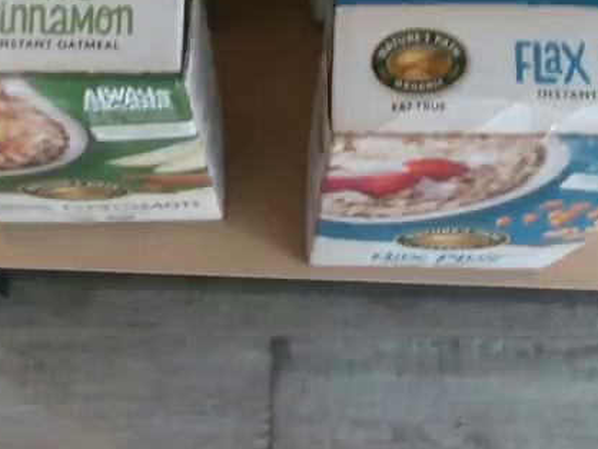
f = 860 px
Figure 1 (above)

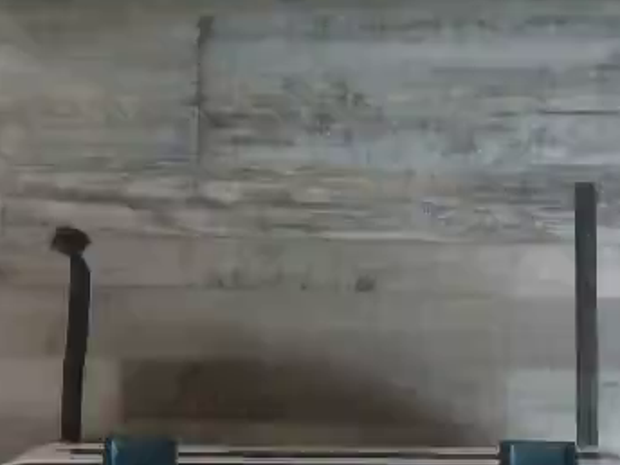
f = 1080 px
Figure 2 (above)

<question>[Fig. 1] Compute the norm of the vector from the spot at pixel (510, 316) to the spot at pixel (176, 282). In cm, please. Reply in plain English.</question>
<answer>A string stretched from the spot at pixel (510, 316) to the spot at pixel (176, 282) would measure 21.1 cm.</answer>
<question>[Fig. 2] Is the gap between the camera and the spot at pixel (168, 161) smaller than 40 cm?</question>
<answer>No</answer>
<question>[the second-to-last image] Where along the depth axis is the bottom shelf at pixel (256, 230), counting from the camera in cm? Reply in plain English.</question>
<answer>The camera is separated from the bottom shelf at pixel (256, 230) by 47.2 cm.</answer>
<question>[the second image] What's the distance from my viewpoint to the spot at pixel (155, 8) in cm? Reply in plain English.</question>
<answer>The photo places the spot at pixel (155, 8) at a depth of 100.3 cm.</answer>
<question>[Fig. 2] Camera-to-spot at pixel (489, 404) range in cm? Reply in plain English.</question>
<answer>The range from the camera to the spot at pixel (489, 404) is 98.3 cm.</answer>
